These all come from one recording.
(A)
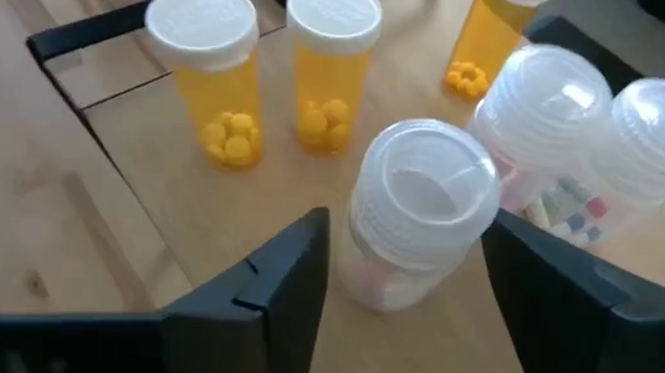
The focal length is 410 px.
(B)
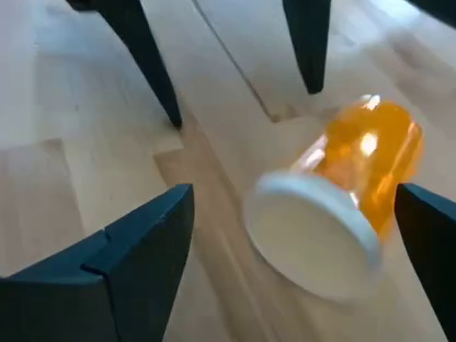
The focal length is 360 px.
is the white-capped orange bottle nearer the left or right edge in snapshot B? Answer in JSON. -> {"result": "right"}
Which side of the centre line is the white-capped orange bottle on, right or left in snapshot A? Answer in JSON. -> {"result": "left"}
